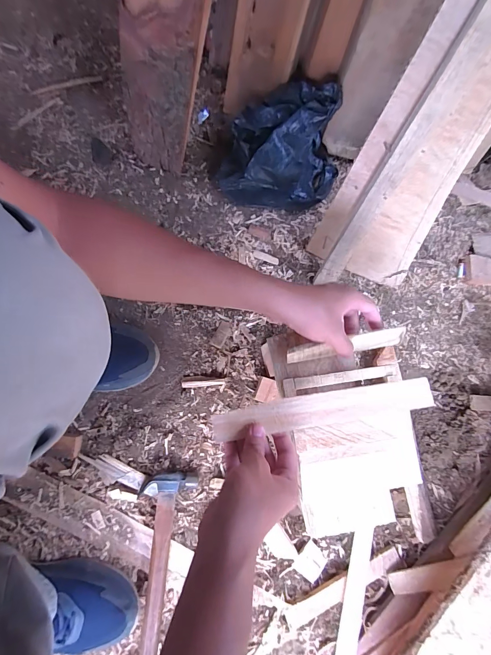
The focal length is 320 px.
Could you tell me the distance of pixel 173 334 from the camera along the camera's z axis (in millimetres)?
570

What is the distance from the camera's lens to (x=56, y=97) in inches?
27.31

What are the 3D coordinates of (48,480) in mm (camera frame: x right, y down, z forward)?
(-312, 246, 480)

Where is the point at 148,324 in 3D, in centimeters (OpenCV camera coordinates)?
(-17.3, 0.2, 57.0)

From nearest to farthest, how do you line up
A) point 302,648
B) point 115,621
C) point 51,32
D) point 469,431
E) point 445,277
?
point 115,621
point 302,648
point 469,431
point 445,277
point 51,32

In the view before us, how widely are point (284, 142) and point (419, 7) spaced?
21.9 cm

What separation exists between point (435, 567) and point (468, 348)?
0.37 m

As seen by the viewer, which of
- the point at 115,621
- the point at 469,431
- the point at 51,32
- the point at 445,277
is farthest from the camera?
the point at 51,32

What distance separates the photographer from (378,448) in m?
0.39

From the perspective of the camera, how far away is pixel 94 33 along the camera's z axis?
75.3 centimetres

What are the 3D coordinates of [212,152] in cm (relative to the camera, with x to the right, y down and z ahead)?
(-6.8, -33.8, 67.8)

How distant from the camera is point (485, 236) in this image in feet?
2.14

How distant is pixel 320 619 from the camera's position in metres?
0.47

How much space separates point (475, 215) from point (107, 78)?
2.600 feet

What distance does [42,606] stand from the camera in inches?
12.81

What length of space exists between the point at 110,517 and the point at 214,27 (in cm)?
92.2

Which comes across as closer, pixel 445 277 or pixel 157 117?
pixel 157 117

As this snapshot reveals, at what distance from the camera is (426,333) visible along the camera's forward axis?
1.960 feet

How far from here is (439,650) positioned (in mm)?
405

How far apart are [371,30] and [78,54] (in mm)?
611

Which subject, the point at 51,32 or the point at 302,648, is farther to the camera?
the point at 51,32

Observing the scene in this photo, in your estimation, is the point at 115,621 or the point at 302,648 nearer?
the point at 115,621

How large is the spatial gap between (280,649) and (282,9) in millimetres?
977
